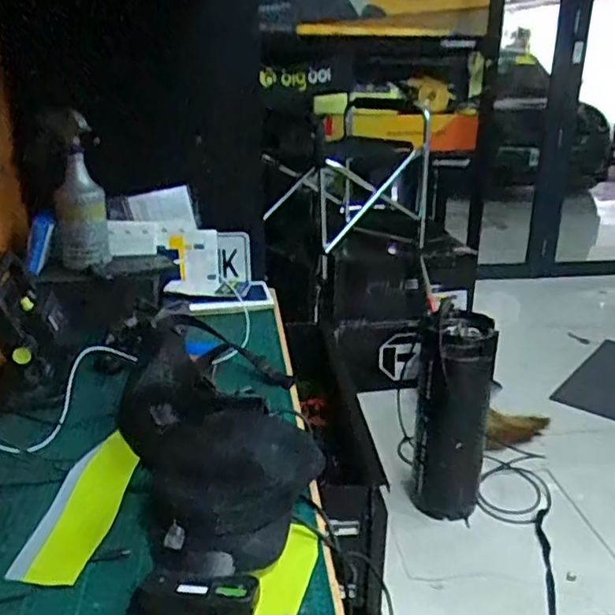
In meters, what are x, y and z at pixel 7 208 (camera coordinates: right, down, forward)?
(-0.555, -0.183, 1.167)

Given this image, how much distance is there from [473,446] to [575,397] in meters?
0.980

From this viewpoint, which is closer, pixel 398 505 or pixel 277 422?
pixel 277 422

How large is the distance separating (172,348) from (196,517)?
1.548 feet

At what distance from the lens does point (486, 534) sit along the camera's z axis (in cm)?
192.2

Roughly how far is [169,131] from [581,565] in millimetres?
1625

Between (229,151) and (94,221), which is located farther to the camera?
(229,151)

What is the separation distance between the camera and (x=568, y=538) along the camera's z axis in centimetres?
191.1

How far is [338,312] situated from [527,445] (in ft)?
2.865

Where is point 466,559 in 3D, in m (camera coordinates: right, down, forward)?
(0.462, 0.732, 1.833)

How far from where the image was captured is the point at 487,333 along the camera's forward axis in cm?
179.2

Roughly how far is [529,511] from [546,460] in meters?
0.235

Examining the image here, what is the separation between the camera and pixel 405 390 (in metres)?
2.677

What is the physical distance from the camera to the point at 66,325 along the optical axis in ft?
3.318

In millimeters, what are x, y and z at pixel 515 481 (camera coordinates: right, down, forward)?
(699, 585, 2122)

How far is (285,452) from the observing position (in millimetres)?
717

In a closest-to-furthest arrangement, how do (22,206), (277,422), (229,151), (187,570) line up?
(187,570) → (277,422) → (22,206) → (229,151)

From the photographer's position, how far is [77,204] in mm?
1228

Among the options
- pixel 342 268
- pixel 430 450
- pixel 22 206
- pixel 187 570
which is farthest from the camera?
pixel 342 268

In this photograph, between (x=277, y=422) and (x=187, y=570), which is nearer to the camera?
(x=187, y=570)

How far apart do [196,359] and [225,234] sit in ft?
1.273

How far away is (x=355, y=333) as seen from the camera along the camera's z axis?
2.636 m

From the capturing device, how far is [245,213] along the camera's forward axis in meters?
1.649
